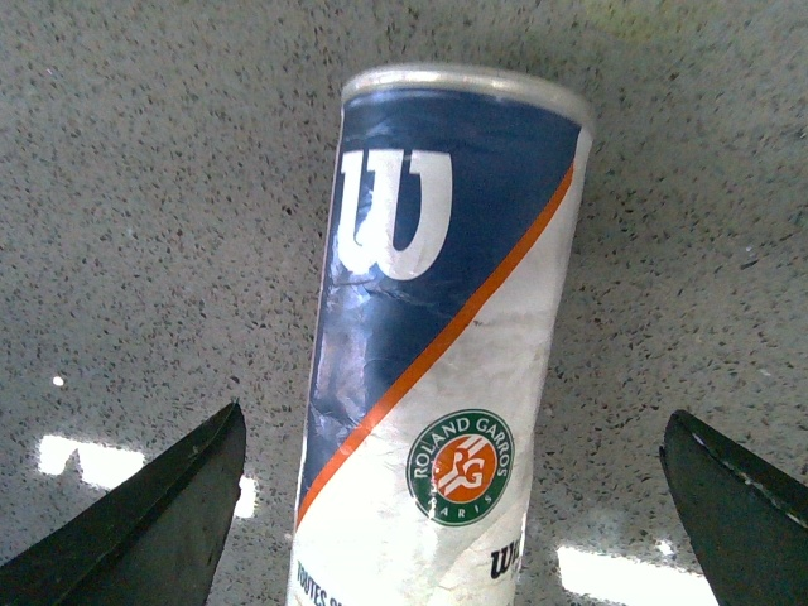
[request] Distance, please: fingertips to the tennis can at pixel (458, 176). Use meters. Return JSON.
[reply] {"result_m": 0.053}
